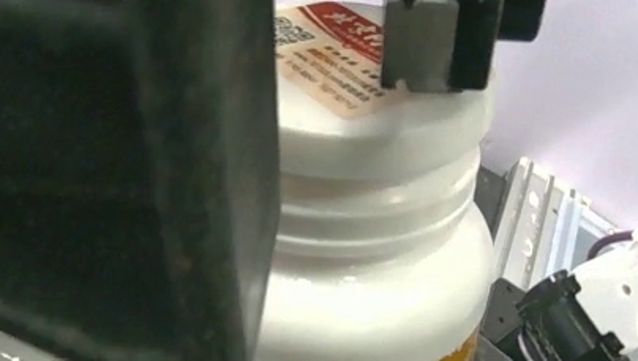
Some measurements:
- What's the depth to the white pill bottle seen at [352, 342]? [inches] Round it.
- About 3 in from the camera.
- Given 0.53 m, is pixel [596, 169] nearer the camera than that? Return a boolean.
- false
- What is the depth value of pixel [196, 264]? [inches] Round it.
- About 2 in from the camera.
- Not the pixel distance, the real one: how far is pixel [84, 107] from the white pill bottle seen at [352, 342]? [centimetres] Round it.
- Approximately 5 cm.
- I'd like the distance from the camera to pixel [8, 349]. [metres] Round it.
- Roughly 0.42 m from the viewpoint.
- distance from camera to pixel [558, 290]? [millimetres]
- 466 mm.
